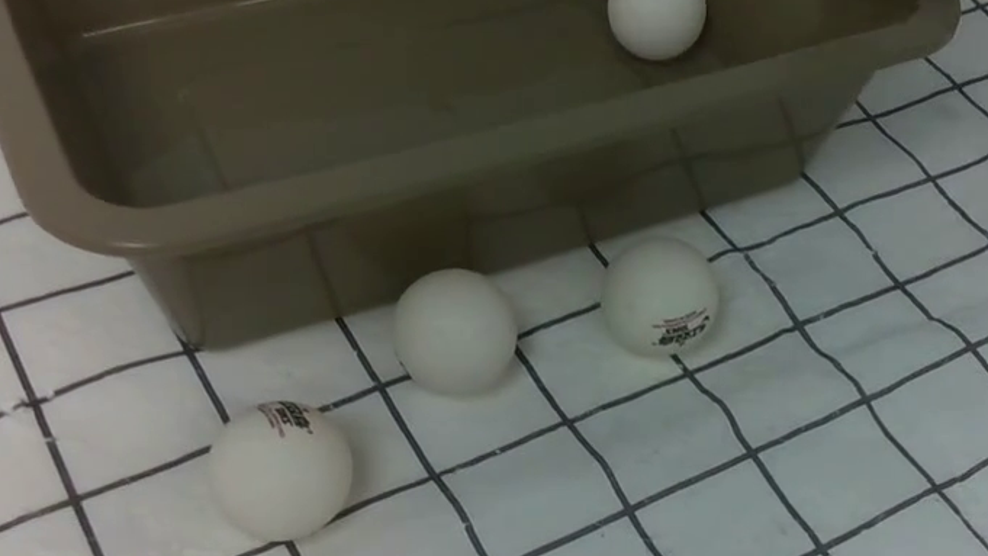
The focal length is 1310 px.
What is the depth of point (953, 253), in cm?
50.1
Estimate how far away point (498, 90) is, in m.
0.51
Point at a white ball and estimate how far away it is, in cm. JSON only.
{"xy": [280, 463], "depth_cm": 36.2}
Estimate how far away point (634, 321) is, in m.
0.43
